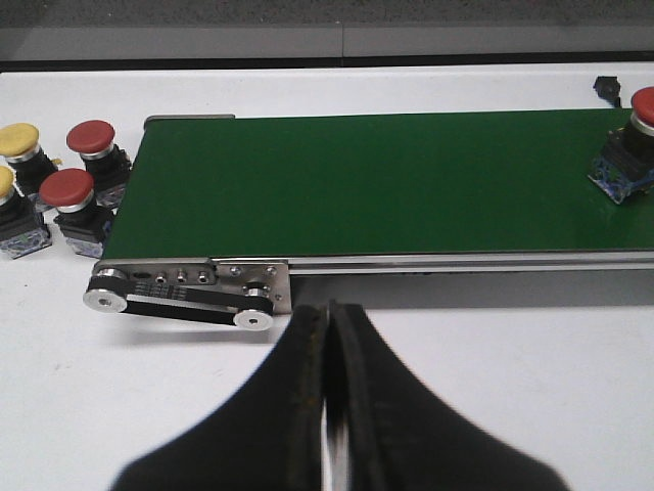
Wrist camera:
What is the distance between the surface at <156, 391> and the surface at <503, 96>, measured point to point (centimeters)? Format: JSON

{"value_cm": 45.7}

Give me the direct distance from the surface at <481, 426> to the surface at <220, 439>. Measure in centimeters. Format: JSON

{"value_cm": 31.7}

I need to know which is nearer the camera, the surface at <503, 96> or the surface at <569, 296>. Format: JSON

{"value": "surface at <569, 296>"}

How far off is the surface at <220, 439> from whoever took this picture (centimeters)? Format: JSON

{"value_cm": 6.5}

